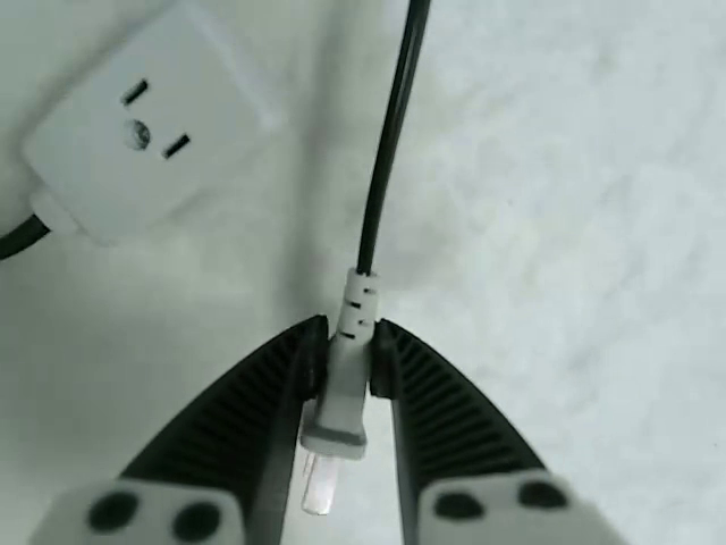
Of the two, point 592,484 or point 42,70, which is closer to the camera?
point 42,70

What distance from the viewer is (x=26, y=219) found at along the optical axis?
4.93 inches

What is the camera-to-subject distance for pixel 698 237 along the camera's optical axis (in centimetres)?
12.9

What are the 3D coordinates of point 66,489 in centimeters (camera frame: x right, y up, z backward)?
(-8.5, -6.6, -15.1)

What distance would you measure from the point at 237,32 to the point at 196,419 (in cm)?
8.4

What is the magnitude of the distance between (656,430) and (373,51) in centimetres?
12.7

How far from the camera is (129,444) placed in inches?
5.80

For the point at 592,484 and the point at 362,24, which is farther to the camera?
the point at 592,484

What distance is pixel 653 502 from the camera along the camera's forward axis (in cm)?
15.0

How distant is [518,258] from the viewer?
0.131m

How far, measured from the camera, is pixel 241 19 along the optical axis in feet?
0.385

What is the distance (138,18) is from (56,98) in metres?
0.027

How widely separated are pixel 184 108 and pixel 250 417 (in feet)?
0.207

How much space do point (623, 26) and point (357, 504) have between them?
0.143 metres

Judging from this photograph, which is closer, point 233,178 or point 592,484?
point 233,178

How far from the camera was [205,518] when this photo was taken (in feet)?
0.232

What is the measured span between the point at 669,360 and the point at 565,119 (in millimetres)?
71

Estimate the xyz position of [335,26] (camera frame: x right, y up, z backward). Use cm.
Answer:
(-0.5, 5.4, -11.8)

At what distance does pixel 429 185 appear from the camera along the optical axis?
0.416 ft

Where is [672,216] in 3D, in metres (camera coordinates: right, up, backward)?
(0.078, 0.012, -0.128)

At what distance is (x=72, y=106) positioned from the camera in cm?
10.6
